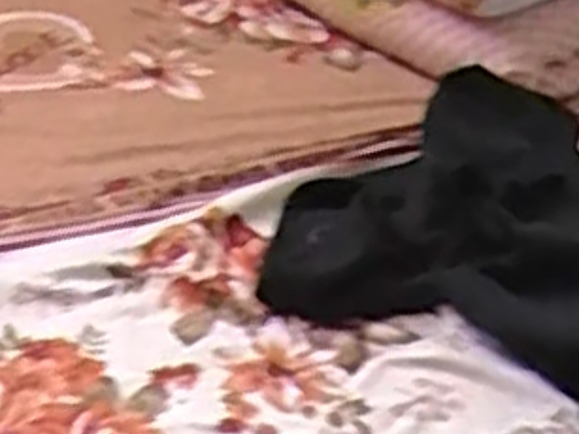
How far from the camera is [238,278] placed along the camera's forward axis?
119.9 cm

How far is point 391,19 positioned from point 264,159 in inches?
12.77

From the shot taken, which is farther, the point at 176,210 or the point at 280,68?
the point at 280,68

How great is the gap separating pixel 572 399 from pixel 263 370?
0.262 meters

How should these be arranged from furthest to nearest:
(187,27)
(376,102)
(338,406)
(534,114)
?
(187,27) → (376,102) → (534,114) → (338,406)

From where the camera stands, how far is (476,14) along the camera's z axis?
149.9 cm

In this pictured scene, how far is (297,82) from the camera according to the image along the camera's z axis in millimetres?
1591

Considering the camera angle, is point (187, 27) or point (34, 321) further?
point (187, 27)

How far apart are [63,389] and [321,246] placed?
0.985 feet

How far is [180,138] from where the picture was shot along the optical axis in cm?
142.0

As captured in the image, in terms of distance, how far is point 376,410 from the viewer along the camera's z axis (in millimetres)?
1043

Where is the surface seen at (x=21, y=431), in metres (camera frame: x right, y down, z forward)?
(-0.219, 0.176, 0.987)

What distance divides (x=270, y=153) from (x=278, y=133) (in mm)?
75

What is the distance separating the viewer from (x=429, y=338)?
1.119 meters

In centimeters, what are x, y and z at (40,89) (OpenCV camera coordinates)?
(-30.2, -15.5, 145.1)

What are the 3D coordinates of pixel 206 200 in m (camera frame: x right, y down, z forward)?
(-0.088, -0.017, 1.293)

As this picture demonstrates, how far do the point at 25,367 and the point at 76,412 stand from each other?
0.261 feet

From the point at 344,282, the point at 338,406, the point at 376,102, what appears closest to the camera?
the point at 338,406

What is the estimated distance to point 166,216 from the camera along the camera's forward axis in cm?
125.7

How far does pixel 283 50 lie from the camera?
1.646 metres

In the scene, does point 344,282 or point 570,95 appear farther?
point 570,95

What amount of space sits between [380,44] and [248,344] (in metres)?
0.640

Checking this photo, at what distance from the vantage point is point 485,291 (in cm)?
114.5
